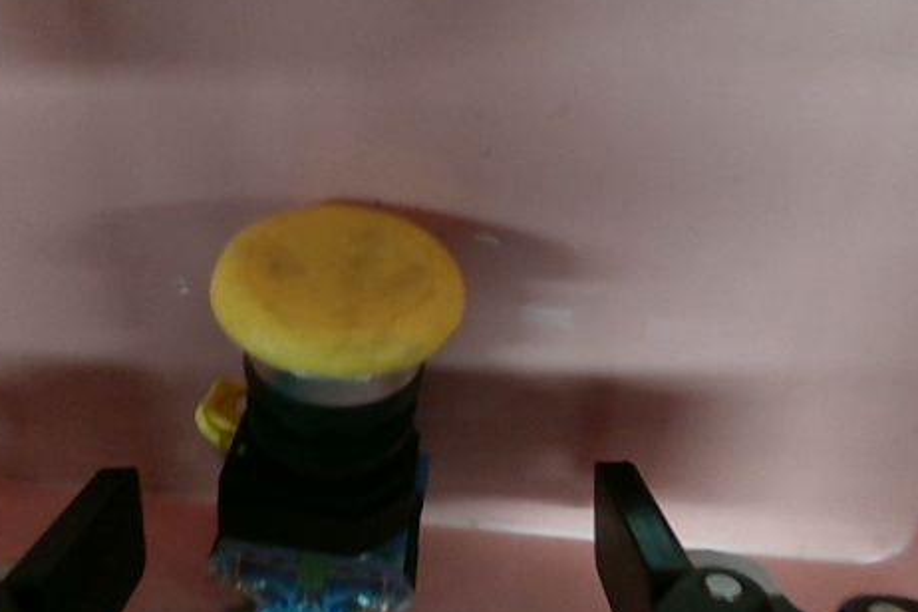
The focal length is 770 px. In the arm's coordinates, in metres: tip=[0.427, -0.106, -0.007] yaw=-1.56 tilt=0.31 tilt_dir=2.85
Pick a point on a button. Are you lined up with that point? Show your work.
Button: at (358, 555)
Where the gripper would land: (369, 477)
Gap right in the picture ≈ 0.003 m
Gap up in the picture ≈ 0.011 m (as if seen from straight overhead; perspective puts the point's pixel below the landing spot)
Picture right, in the arm's axes = (cos(yaw), sin(yaw)) = (cos(-1.56), sin(-1.56)) = (0.011, -1.000)
Picture up, in the arm's axes = (-sin(yaw), cos(yaw)) = (1.000, 0.011)
Move = gap right × picture right + gap up × picture up = 0.003 × (0.011, -1.000) + 0.011 × (1.000, 0.011) = (0.011, -0.003) m
Goal = tip + move = (0.427, -0.106) + (0.011, -0.003) = (0.438, -0.109) m
Length of the move = √(0.011² + (-0.003)²) = 0.011 m
Lined up (within 0.02 m)? 0.011 < 0.02, so yes
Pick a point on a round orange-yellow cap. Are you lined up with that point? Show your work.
Round orange-yellow cap: at (338, 291)
Where the gripper would land: (369, 477)
Gap right in the picture ≈ 0.002 m
Gap up in the picture ≈ 0.059 m
Picture right, in the arm's axes = (cos(yaw), sin(yaw)) = (cos(-1.56), sin(-1.56)) = (0.011, -1.000)
Picture up, in the arm's axes = (-sin(yaw), cos(yaw)) = (1.000, 0.011)
Move = gap right × picture right + gap up × picture up = 0.002 × (0.011, -1.000) + 0.059 × (1.000, 0.011) = (0.059, -0.001) m
Goal = tip + move = (0.427, -0.106) + (0.059, -0.001) = (0.486, -0.107) m
Length of the move = √(0.059² + (-0.001)²) = 0.059 m
Lined up (within 0.02 m)? 0.059 ≥ 0.02, so no
